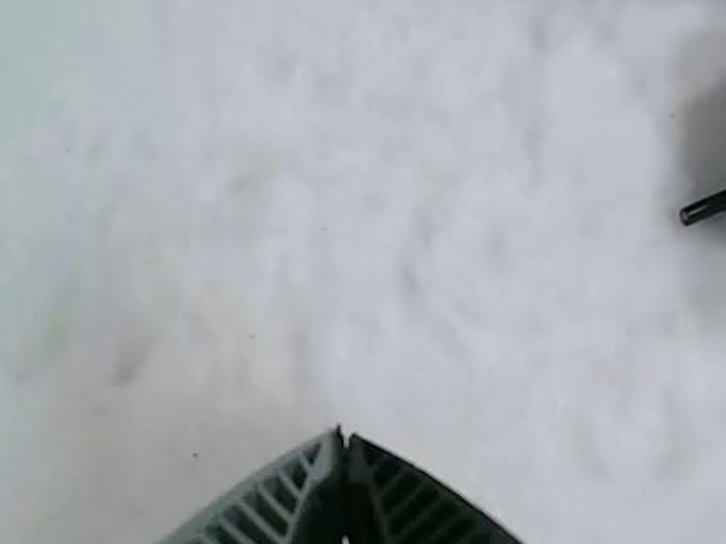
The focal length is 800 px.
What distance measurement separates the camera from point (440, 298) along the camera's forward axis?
0.153 m

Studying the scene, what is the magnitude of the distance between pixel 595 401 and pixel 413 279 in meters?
0.041

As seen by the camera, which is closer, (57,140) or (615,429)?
(615,429)

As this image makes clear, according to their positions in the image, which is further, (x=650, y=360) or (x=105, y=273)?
(x=105, y=273)

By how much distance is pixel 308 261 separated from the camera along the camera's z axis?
16.2cm

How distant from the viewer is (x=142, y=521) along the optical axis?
6.08 inches

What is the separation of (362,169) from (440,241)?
0.023m

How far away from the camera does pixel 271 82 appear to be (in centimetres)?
17.7

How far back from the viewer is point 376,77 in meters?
0.170

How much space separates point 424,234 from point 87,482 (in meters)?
0.083

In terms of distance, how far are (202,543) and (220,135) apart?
0.331 ft

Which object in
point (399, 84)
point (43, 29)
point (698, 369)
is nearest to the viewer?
point (698, 369)

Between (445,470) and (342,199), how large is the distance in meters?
0.058

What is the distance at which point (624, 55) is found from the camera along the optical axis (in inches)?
6.22

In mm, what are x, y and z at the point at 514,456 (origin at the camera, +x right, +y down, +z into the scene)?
(27, 32, 141)

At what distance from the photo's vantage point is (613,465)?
0.447 feet

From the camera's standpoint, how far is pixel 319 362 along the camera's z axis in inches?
6.10

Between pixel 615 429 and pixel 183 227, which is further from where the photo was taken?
pixel 183 227

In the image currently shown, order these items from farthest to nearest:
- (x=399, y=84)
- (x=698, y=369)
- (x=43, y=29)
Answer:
(x=43, y=29), (x=399, y=84), (x=698, y=369)

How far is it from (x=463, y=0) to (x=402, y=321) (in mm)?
69

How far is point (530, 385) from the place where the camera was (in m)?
0.144

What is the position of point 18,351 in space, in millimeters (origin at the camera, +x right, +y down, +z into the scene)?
(-74, 17, 173)

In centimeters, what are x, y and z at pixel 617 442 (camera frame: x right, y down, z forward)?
(4.4, 2.9, 13.7)
